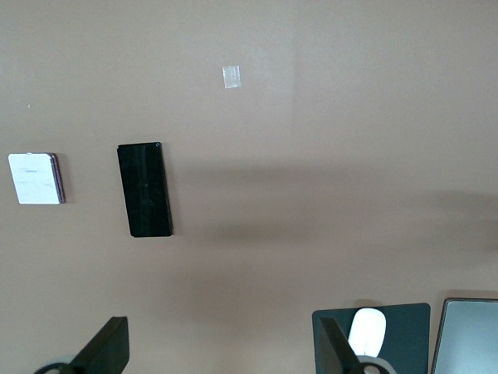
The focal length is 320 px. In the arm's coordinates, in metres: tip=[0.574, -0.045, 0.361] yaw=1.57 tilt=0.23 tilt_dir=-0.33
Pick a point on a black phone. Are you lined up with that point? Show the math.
Black phone: at (143, 170)
Spot straight below the gripper: (254, 172)
Error right in the picture ≈ -0.179 m
Error up in the picture ≈ 0.004 m
Picture right, in the arm's axes = (cos(yaw), sin(yaw)) = (cos(1.57), sin(1.57)) = (0.001, 1.000)
Picture up, in the arm's axes = (-sin(yaw), cos(yaw)) = (-1.000, 0.001)
Move = error right * picture right + error up * picture up = -0.179 * (0.001, 1.000) + 0.004 * (-1.000, 0.001) = (-0.004, -0.179) m
Goal = tip + move = (0.574, -0.045) + (-0.004, -0.179) = (0.570, -0.224) m
Length of the move = sqrt((-0.004)^2 + (-0.179)^2) = 0.179 m
Lined up (within 0.02 m)? 0.179 >= 0.02, so no
